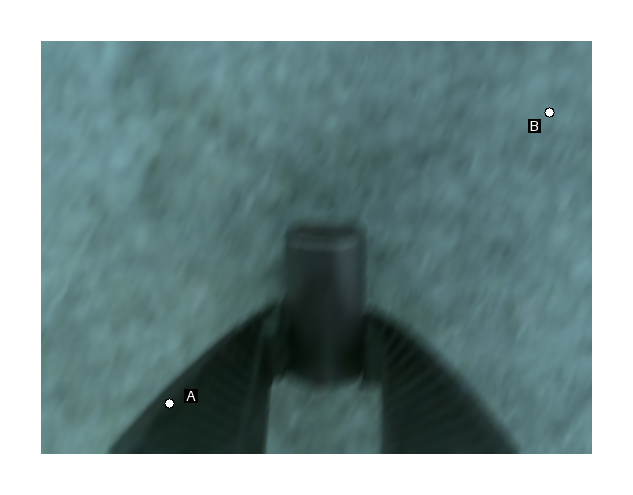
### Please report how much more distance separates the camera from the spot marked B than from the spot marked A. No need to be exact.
1 inch.

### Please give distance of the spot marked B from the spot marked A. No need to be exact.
4 inches.

